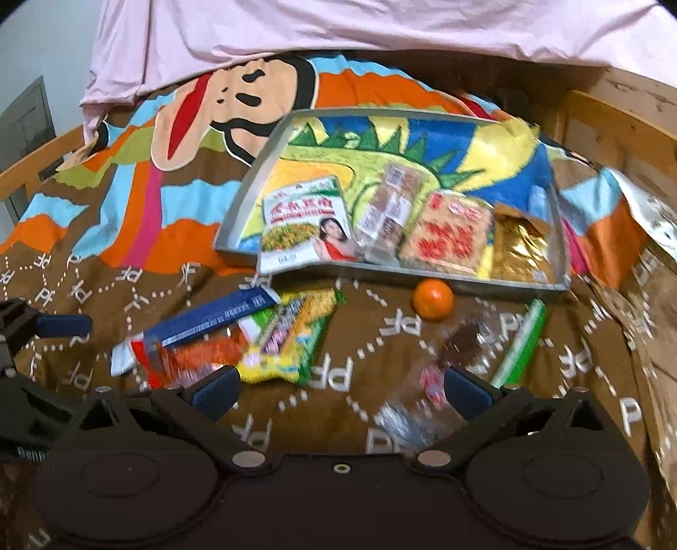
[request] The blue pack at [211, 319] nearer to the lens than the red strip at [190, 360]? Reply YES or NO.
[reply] NO
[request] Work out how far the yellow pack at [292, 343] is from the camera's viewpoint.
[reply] ~8.6 inches
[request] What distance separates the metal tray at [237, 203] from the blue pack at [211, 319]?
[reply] ~6.0 inches
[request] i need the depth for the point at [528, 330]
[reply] ~8.5 inches
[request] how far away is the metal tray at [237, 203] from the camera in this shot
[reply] ~13.8 inches
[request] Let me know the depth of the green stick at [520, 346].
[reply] ~8.1 inches
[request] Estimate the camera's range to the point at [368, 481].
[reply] ~2.0 inches
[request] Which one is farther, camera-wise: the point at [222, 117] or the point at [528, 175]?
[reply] the point at [222, 117]
